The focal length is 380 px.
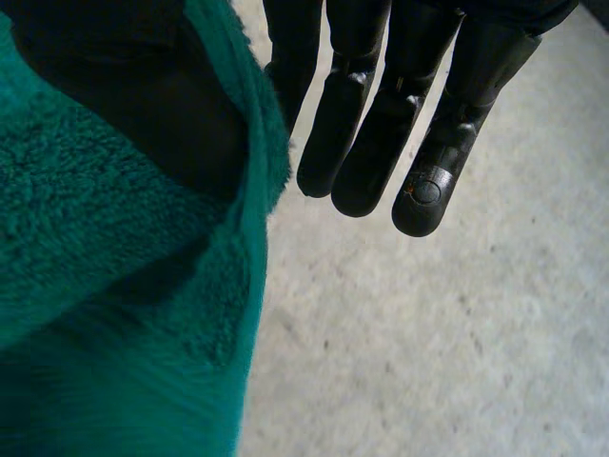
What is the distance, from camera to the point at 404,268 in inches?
25.18

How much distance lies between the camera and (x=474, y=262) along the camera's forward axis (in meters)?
0.68

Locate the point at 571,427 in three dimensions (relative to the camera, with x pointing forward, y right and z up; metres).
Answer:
(0.630, 0.458, -0.342)

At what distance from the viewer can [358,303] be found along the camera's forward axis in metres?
0.60

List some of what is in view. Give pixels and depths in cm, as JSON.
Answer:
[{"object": "floor", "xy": [428, 333], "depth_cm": 61.5}]

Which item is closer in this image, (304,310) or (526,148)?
(304,310)

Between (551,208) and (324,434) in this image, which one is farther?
(551,208)

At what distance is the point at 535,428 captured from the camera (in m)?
0.61

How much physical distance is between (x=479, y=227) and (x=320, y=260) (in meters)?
0.33

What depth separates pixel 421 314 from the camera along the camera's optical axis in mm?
621

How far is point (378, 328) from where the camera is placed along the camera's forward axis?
594mm

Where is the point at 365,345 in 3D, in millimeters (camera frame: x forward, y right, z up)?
(580, 100, -186)

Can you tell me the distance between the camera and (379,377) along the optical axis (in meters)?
0.57

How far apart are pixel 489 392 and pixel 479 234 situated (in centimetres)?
27.5

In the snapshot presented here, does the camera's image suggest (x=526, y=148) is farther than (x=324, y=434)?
Yes

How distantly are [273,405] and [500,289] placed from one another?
17.71 inches

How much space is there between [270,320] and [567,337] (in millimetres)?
554

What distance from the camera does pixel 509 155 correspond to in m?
0.79
